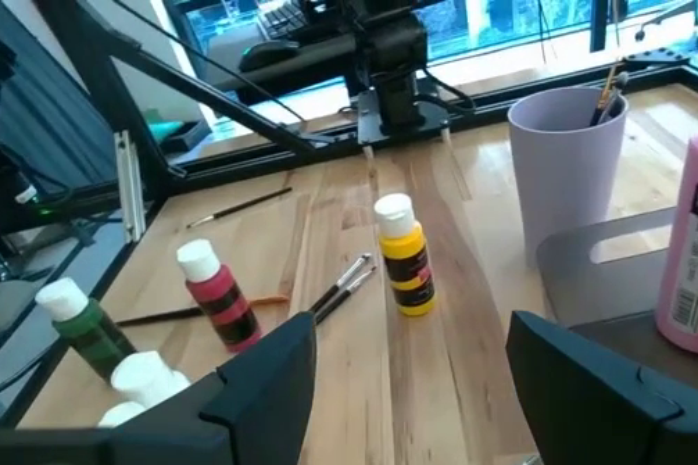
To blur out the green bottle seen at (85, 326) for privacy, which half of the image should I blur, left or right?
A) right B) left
B)

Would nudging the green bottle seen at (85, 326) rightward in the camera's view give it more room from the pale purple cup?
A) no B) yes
A)

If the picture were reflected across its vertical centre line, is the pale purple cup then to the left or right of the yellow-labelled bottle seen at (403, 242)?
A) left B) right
A)

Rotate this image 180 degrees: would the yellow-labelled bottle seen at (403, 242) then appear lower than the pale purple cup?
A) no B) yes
A)

